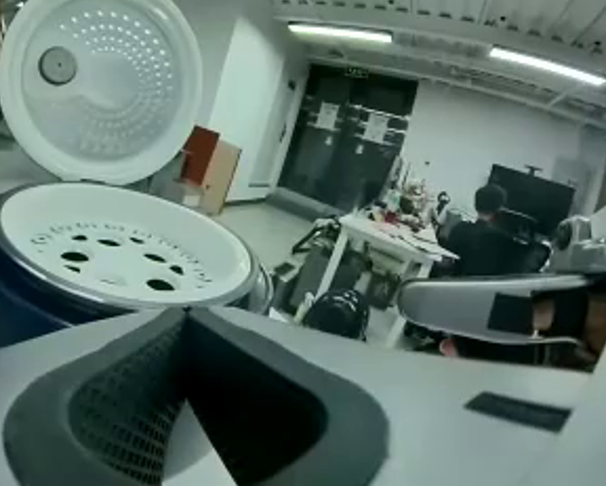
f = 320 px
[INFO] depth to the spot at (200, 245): 0.328 meters
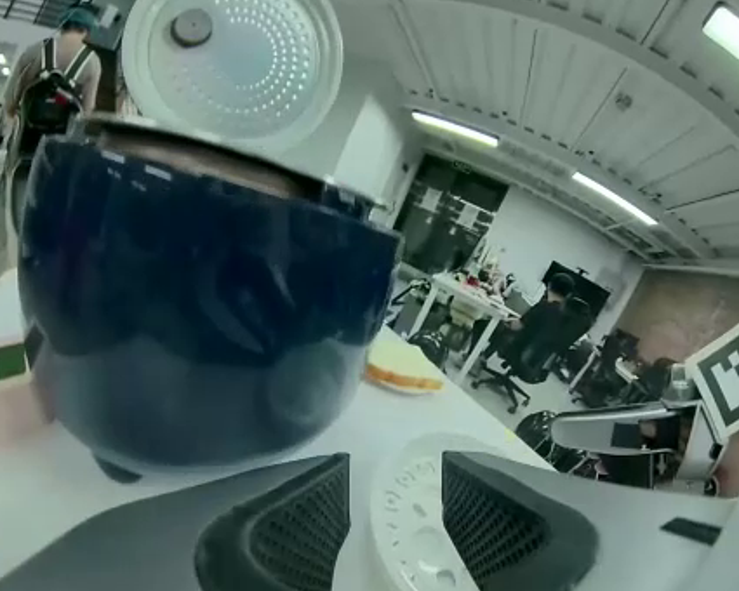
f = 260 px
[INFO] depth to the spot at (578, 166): 2.620 meters
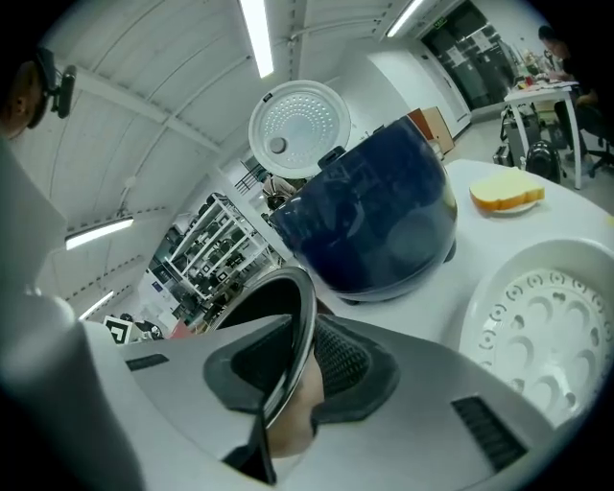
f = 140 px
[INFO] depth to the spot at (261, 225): 2.998 meters
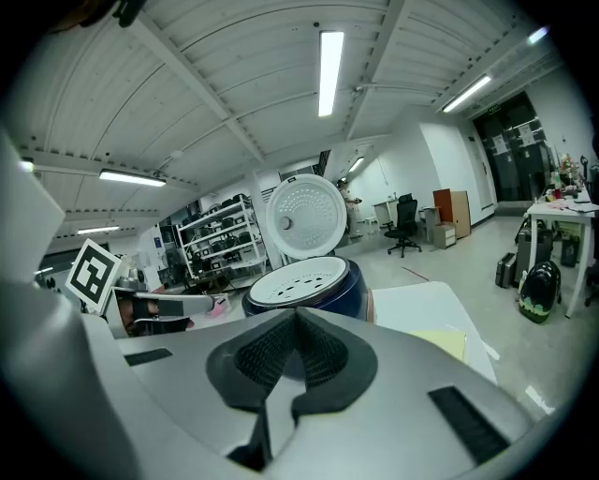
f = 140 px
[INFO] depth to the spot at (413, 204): 2.209 meters
